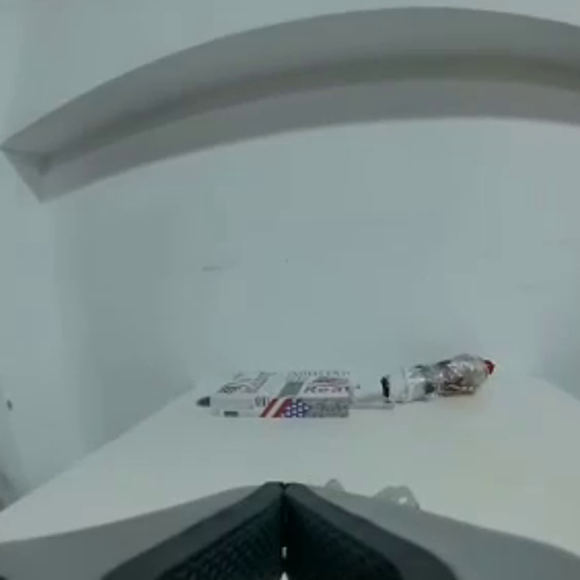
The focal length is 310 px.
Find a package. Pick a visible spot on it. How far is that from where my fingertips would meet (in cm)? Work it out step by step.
Where the fingertips would meet: at (262, 481), depth ≈ 10.7 cm
Package: at (260, 393), depth ≈ 57.1 cm
Forward = object depth - fingertip depth = 57.1 - 10.7 = 46.4 cm
Right of the fingertips ≈ -3.2 cm
Down from the fingertips ≈ 5.5 cm
Total distance = sqrt(forward^2 + right^2 + down^2) = sqrt(46.4^2 + (-3.2)^2 + 5.5^2) = 46.8 cm
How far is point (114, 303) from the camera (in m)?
0.78
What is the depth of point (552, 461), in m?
0.29
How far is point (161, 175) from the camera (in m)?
0.70
